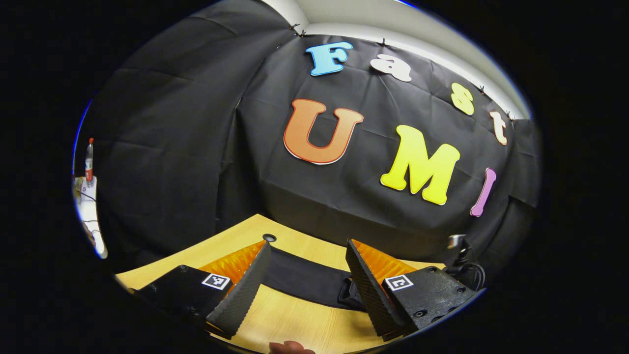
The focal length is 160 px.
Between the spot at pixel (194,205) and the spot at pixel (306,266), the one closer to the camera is the spot at pixel (306,266).
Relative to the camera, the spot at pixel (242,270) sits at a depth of eighty millimetres.
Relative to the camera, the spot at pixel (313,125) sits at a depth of six hundred thirty-three millimetres.
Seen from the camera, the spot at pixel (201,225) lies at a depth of six hundred six millimetres.
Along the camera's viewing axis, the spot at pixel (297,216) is six hundred forty-two millimetres out.
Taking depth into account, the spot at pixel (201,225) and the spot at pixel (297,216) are four hundred ninety-three millimetres apart.
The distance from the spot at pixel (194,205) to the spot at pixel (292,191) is four hundred seventy-one millimetres.
